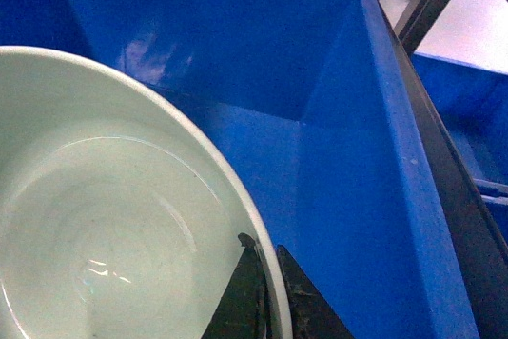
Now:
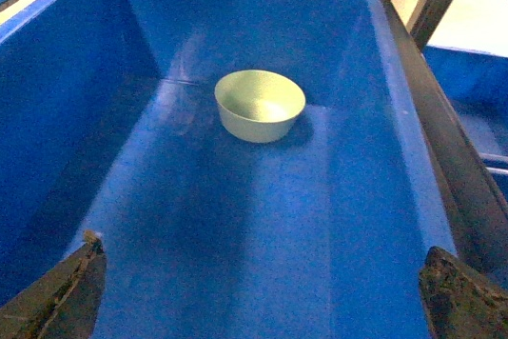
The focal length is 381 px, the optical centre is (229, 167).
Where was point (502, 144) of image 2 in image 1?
[482, 164]
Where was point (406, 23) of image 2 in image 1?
[394, 29]
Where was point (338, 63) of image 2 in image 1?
[319, 69]
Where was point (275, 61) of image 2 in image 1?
[242, 58]
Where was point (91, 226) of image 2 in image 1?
out of view
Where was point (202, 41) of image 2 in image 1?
[153, 31]
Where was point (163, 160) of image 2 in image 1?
hidden
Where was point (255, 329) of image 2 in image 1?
out of view
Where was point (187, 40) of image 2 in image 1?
[135, 29]
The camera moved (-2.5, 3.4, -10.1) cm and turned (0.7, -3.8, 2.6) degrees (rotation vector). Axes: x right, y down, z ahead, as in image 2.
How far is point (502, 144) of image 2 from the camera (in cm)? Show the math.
Match in image 1: (482, 164)
Lens distortion: small
With the camera's turn undone = (482, 164) rotated by (-0.7, 3.8, -2.6) degrees = (520, 156)
Disparity in x = 520 - 502 = 18 px
Pixels from centre = 520 - 229 = 291 px
Depth = (focal length * move right - pixels from centre * move ahead) / disparity = (381 * (-2.5) - 291 * (-10.1)) / 18 = (-952.5 - (-2939.1)) / 18 = 1986.6 / 18 = 110.4 cm
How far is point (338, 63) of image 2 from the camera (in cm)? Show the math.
Match in image 1: (319, 69)
Lens distortion: small
With the camera's turn undone = (319, 69) rotated by (-0.7, 3.8, -2.6) degrees = (341, 68)
Disparity in y = 68 - 63 = 5 px, too small to triangulate
Estimated depth ~ 51.9 cm
